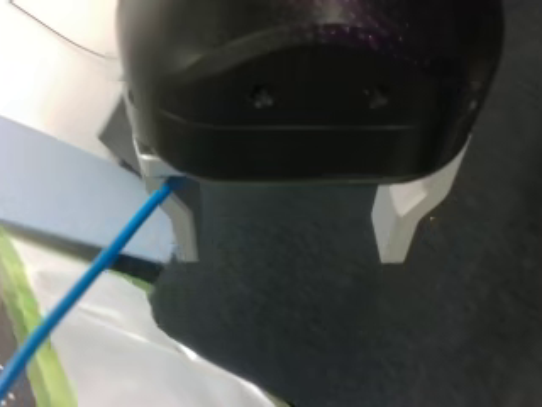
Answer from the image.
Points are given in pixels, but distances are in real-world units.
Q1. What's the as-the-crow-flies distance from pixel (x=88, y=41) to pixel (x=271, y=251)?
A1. About 90.2 centimetres, straight-line.

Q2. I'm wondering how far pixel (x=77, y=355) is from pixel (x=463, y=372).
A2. Looks like 42.4 centimetres.

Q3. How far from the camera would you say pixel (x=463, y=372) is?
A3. Roughly 57.4 centimetres.

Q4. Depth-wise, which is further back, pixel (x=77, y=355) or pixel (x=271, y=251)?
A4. Pixel (x=271, y=251) is more distant.

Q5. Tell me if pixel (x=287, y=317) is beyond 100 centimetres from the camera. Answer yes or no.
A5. No

